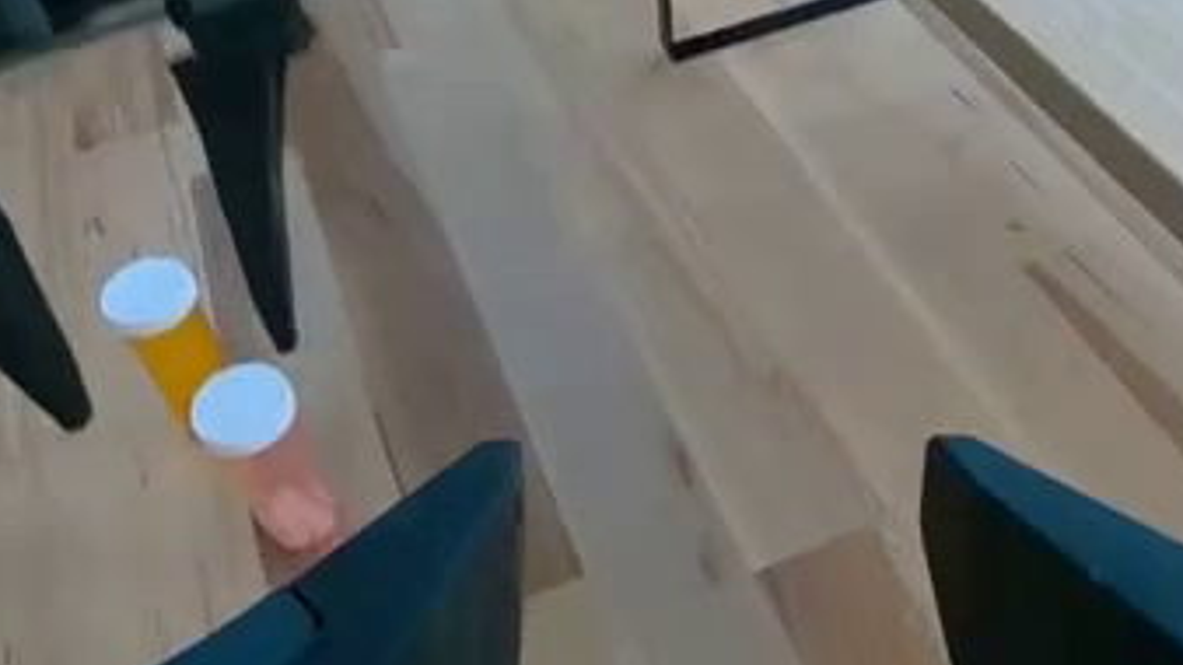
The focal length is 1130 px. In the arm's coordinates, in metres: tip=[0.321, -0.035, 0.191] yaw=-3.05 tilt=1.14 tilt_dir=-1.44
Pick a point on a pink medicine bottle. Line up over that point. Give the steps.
Pink medicine bottle: pixel (250, 428)
Going straight down, the gripper lands: below the image
Error right in the image ≈ -0.123 m
Error up in the image ≈ 0.117 m
Image right, in the arm's axes = (cos(yaw), sin(yaw)) = (cos(-3.05), sin(-3.05)) = (-0.996, -0.091)
Image up, in the arm's axes = (-sin(yaw), cos(yaw)) = (0.091, -0.996)
Move = error right · image right + error up · image up = -0.123 · (-0.996, -0.091) + 0.117 · (0.091, -0.996) = (0.133, -0.105) m
Target = tip + move = (0.321, -0.035) + (0.133, -0.105) = (0.454, -0.140) m
Length of the move = √(0.133² + (-0.105)²) = 0.169 m
Lined up already (within 0.02 m)? 0.169 ≥ 0.02, so no
